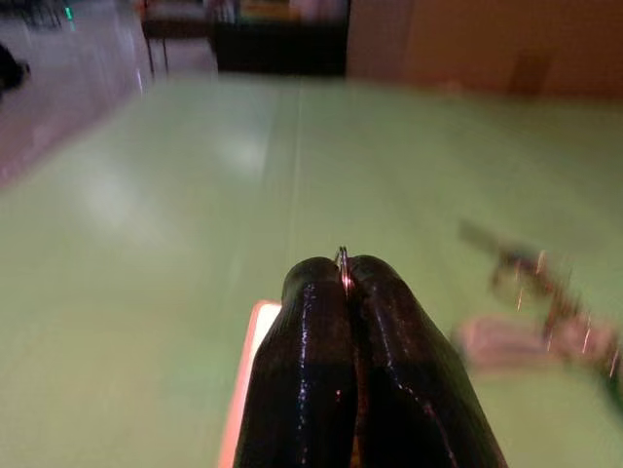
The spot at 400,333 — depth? 64 millimetres
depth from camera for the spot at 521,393 145 millimetres
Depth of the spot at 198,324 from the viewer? 164 millimetres
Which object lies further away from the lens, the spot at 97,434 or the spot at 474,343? the spot at 474,343
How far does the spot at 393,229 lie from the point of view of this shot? 232 millimetres
